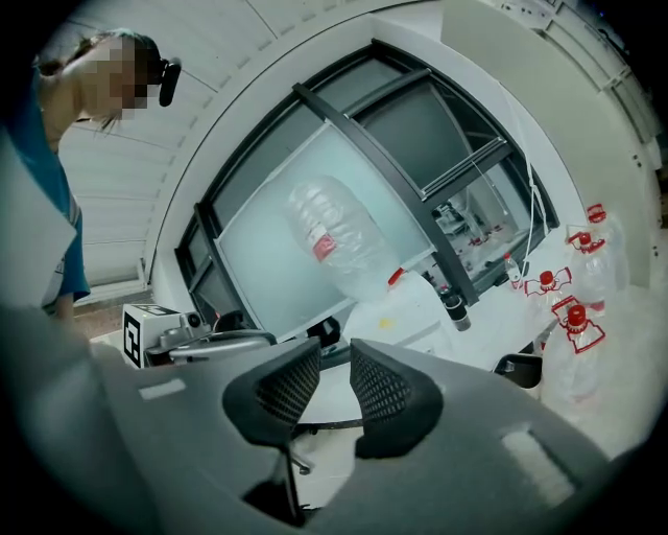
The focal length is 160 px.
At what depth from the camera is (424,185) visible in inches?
36.88

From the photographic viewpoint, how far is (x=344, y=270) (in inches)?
18.42

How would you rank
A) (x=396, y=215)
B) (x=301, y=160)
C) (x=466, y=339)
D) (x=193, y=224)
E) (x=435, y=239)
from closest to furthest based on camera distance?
(x=466, y=339)
(x=435, y=239)
(x=396, y=215)
(x=301, y=160)
(x=193, y=224)

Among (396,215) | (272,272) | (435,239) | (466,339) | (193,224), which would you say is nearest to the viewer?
(466,339)

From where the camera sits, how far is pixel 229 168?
130.4cm

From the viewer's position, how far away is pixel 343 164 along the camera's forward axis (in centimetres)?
98.3

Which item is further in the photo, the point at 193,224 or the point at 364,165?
the point at 193,224

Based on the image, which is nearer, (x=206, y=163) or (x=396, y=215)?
(x=396, y=215)

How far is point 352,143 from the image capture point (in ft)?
3.023

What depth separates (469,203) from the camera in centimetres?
103.9

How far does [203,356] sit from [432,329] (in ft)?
1.633

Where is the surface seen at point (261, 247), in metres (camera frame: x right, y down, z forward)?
(-0.622, -0.143, 1.266)

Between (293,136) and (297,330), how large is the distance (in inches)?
66.98

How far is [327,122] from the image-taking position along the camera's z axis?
0.960m

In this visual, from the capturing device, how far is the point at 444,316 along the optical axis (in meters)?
0.365

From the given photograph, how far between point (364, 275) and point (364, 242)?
9.5 cm

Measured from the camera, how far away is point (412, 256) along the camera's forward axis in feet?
3.031

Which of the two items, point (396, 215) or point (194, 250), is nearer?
point (396, 215)

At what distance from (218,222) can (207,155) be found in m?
0.719

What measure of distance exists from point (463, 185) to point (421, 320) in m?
0.894

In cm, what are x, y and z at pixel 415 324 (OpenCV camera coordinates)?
(22.0, 16.4, 38.4)

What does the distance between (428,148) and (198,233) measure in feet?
8.505

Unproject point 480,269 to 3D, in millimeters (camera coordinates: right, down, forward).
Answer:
(1116, 39, 952)
